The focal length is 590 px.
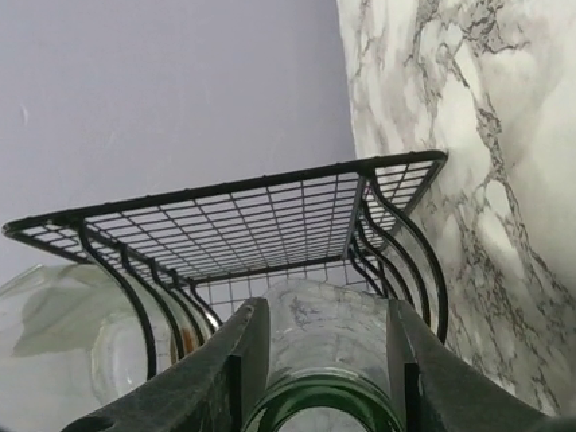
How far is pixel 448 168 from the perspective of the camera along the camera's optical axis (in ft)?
0.656

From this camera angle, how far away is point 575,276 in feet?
0.379

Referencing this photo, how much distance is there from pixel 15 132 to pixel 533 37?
46.1 cm

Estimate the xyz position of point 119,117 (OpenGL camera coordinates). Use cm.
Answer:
(-13.4, 7.9, -49.2)

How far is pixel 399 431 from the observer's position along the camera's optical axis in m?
0.113

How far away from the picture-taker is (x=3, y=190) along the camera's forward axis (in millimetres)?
502

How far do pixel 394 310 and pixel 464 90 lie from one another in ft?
0.254

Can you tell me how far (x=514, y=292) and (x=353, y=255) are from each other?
0.217 metres

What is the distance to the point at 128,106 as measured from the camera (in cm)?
49.0

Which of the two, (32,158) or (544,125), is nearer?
(544,125)

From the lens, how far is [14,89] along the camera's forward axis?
489mm

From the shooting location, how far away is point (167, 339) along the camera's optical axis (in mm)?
230

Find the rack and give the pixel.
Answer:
(240, 224)

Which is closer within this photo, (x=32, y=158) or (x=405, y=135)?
(x=405, y=135)

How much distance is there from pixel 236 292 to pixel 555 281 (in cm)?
30.5

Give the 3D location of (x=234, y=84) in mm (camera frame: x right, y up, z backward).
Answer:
(-41, 107, -486)

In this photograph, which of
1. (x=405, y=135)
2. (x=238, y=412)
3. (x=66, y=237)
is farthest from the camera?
(x=405, y=135)

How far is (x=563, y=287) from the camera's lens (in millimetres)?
122
